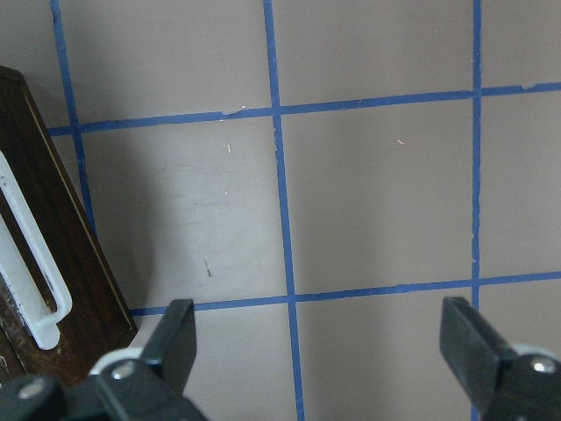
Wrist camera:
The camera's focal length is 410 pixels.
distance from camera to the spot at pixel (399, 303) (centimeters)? 52.6 centimeters.
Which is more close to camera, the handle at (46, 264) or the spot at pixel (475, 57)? The handle at (46, 264).
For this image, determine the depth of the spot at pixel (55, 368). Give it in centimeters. 35.6 centimeters.
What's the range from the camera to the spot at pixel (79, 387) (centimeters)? 9.9 centimeters.
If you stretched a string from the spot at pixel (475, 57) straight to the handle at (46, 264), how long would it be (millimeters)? 489 millimeters.
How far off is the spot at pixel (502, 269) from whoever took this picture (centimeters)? 52.1 centimeters.
